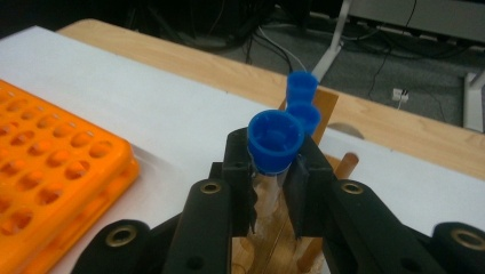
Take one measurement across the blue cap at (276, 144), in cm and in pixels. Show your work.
True span ≈ 2.2 cm
Edge pixels: (276, 110), (276, 174)
Span in the image = 174 - 110 = 64 px
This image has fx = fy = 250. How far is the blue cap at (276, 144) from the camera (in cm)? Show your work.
Distance = focal length · true span / span in the image = 250 · 2.2 / 64 = 8.6 cm
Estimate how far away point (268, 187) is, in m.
0.090
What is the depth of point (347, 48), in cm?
161.7
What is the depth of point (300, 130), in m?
0.081
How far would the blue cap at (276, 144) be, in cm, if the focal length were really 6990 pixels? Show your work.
Distance = focal length · true span / span in the image = 6990 · 2.2 / 64 = 240.3 cm
